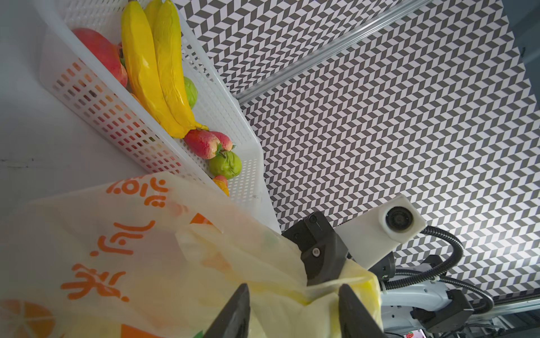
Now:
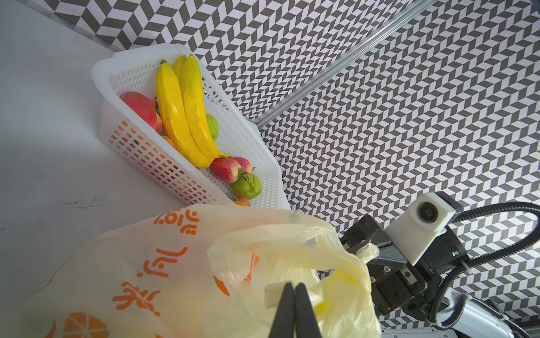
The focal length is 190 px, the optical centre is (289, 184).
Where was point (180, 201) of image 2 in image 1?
[147, 172]
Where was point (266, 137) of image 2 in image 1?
[247, 115]
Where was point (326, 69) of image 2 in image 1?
[316, 48]
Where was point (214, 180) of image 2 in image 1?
[188, 154]
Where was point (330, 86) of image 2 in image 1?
[319, 69]
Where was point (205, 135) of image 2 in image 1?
[181, 100]
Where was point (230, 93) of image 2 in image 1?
[211, 59]
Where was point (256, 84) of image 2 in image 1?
[241, 54]
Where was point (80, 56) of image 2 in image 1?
out of view
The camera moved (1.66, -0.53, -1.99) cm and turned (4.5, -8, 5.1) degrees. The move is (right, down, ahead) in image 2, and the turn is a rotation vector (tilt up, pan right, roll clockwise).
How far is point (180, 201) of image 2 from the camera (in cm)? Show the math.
Match in image 1: (147, 172)
Lens distortion: small
With the camera's turn undone = (147, 172) rotated by (-4.5, 8, -5.1) degrees = (185, 198)
Parallax in x = 185 − 180 = 5 px, too small to triangulate
Depth by eye ≈ 35.0 cm
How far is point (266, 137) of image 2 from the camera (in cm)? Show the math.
Match in image 1: (247, 115)
Lens distortion: small
With the camera's turn undone = (247, 115) rotated by (-4.5, 8, -5.1) degrees = (270, 135)
Parallax in x = 270 − 266 = 4 px, too small to triangulate
Depth by eye ≈ 86.7 cm
